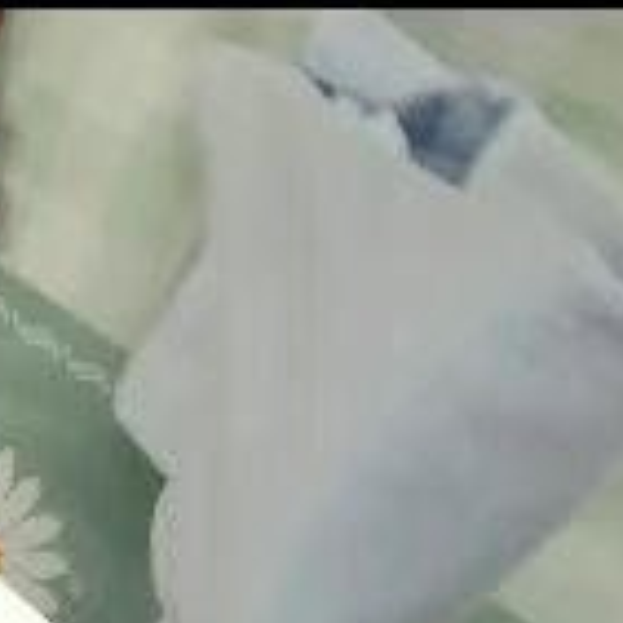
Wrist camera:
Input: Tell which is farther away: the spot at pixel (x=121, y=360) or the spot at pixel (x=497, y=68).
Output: My answer is the spot at pixel (x=121, y=360).
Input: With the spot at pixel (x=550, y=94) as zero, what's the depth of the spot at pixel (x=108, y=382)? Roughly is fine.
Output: by 9 cm
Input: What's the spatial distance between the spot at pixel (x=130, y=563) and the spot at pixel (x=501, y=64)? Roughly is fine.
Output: Estimated: 27 cm.
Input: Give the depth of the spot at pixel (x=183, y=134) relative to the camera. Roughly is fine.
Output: Roughly 46 cm.
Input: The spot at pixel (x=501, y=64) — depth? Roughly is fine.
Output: Maybe 40 cm.
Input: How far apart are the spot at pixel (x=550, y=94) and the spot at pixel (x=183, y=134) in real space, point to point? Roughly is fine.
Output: I get 16 cm.
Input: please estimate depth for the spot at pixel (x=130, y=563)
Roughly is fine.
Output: About 46 cm from the camera.
